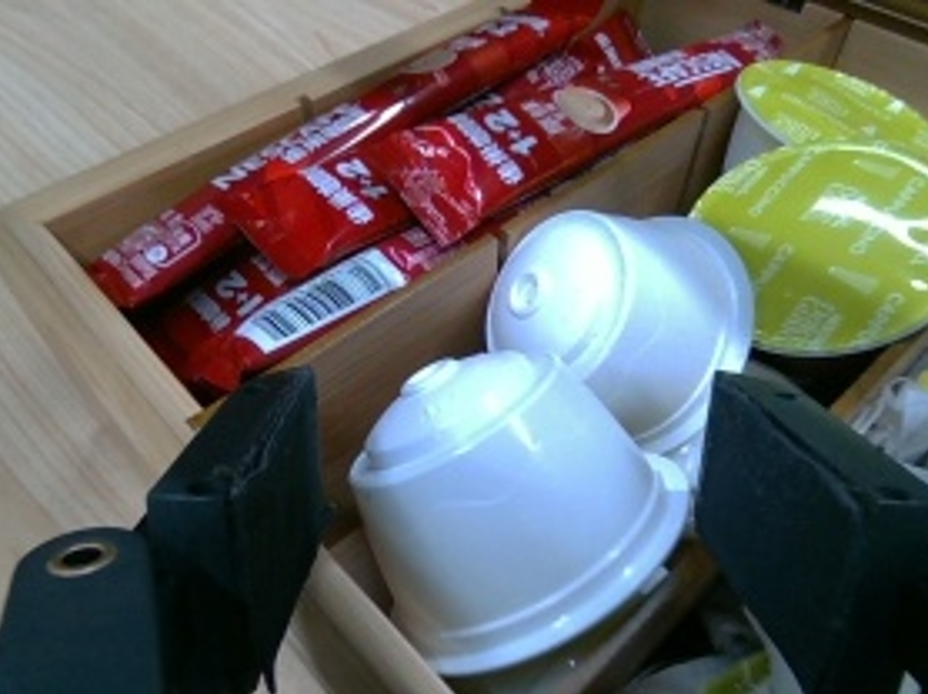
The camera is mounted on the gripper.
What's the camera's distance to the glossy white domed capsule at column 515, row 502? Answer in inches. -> Depth: 3.5 in.
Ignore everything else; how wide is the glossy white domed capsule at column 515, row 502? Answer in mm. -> Looks like 38 mm.
